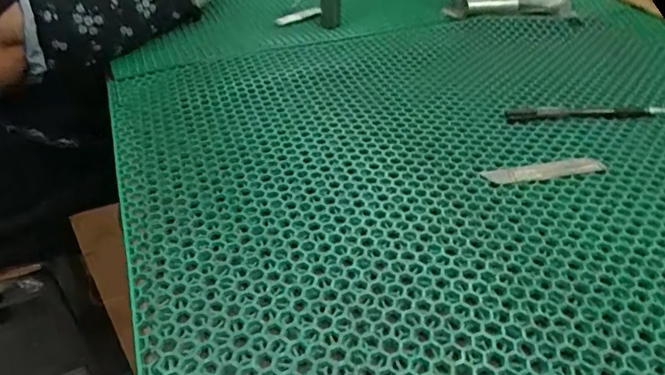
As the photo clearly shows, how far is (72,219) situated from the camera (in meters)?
0.69

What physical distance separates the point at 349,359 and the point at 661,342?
0.607 ft

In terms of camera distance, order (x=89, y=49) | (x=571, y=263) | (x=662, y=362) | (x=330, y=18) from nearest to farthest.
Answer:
1. (x=662, y=362)
2. (x=571, y=263)
3. (x=89, y=49)
4. (x=330, y=18)

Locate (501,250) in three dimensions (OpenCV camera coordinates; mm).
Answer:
(121, 45, 331)

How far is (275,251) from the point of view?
0.33m

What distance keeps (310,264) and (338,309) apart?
4.2cm

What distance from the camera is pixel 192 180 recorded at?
1.306 feet

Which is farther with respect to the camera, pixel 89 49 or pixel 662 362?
pixel 89 49

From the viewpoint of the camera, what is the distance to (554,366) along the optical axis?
26.1 centimetres

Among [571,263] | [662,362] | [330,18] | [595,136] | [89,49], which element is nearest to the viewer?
[662,362]

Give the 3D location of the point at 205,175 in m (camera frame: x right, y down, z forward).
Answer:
(-0.111, -0.010, 0.404)

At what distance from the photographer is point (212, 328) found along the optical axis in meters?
0.29

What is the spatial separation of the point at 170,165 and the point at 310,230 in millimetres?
154

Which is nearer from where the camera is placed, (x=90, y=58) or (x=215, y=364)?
(x=215, y=364)

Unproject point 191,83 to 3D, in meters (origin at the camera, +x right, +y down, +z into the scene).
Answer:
(-0.162, -0.118, 0.532)

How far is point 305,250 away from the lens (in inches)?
13.17

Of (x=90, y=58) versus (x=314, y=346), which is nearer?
(x=314, y=346)

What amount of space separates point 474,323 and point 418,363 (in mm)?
46

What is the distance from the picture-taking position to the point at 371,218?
35.7cm

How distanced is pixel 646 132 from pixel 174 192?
0.43 m

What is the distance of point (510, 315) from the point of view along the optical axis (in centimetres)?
28.8

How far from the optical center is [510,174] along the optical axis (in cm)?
39.6

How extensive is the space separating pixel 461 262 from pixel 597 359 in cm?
9.6
